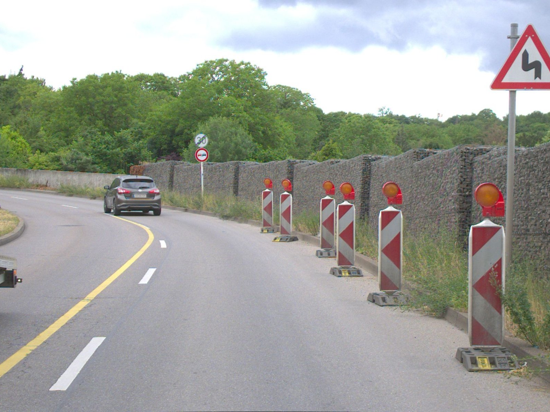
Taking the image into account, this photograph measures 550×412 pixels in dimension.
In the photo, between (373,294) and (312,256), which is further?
(312,256)

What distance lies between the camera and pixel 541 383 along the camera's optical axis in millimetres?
9102

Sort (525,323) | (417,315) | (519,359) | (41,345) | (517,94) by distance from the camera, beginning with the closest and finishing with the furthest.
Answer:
(519,359), (41,345), (525,323), (517,94), (417,315)

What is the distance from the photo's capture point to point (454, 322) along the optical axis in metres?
13.3

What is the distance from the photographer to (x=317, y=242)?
2892 cm

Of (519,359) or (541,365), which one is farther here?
(519,359)

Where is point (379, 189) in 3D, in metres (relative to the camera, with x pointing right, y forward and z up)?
(2.50, 28.14, 0.40)

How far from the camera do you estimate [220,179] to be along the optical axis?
168 ft

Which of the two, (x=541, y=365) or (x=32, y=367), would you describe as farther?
(x=32, y=367)

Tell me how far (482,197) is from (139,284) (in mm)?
5391

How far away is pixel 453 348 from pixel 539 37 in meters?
3.76

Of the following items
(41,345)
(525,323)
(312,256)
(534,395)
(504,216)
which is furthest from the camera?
(312,256)

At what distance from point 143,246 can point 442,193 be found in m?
9.01

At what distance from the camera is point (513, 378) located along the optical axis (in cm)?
944

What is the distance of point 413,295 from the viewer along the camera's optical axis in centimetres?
1649

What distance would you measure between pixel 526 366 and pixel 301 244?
1947 centimetres

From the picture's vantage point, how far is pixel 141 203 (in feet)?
143

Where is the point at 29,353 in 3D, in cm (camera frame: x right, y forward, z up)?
(-223, 1064, -133)

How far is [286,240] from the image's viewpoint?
29.2 metres

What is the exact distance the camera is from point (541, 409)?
8.25 m

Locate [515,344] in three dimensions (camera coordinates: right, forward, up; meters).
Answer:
(2.15, 10.53, -1.23)

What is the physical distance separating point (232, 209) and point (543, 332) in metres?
32.5

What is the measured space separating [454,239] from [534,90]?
3.90m
